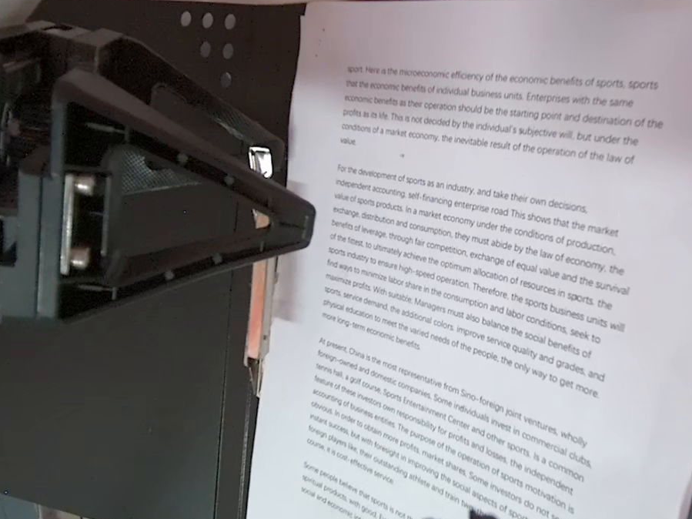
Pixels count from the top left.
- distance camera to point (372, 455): 0.263 m
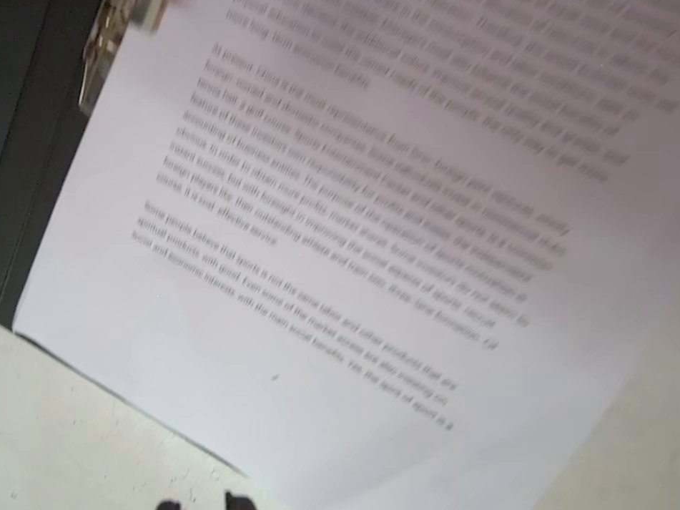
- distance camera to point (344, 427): 0.206 m
